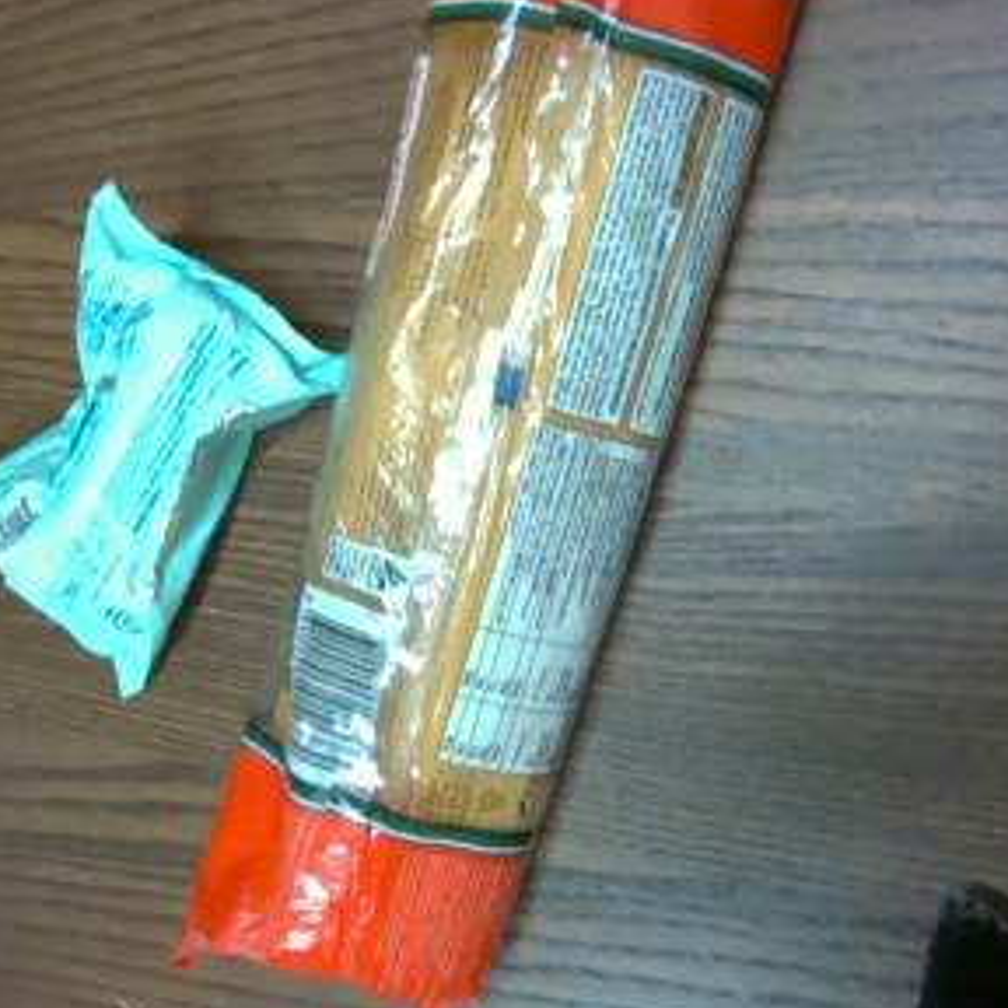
Query: Along its longest axis, how long is the white barcode label at pixel column 344, row 652?
Result: I make the white barcode label at pixel column 344, row 652 about 4.3 centimetres.
